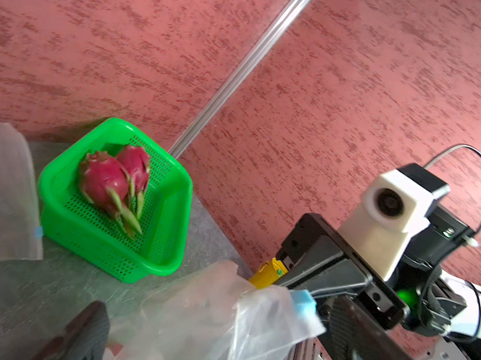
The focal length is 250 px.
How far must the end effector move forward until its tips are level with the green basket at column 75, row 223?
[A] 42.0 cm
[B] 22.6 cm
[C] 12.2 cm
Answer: [B] 22.6 cm
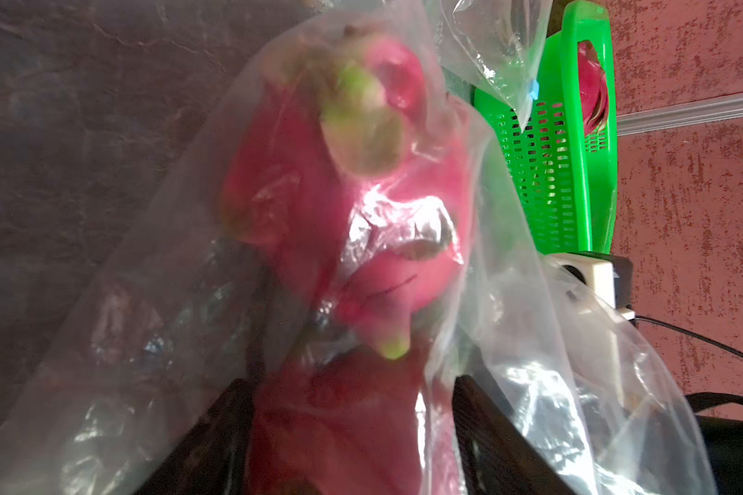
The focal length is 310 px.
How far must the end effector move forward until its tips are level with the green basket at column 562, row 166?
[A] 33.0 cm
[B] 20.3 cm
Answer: [B] 20.3 cm
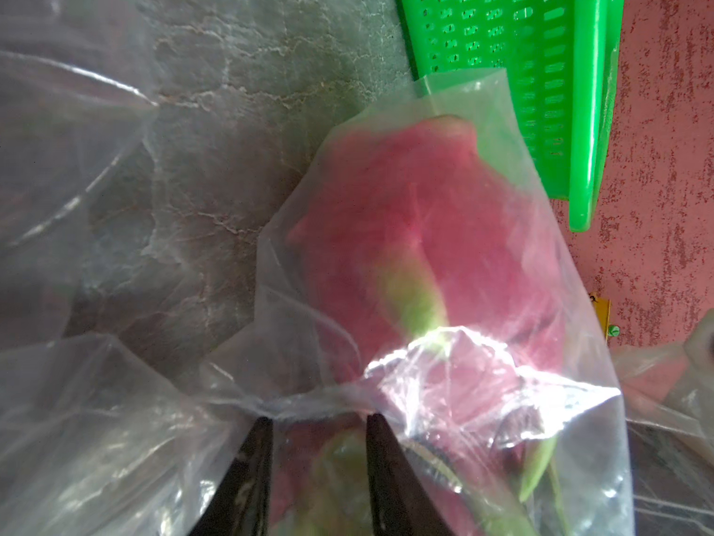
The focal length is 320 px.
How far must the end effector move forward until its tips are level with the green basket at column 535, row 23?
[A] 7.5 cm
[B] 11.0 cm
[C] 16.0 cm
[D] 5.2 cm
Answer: [B] 11.0 cm
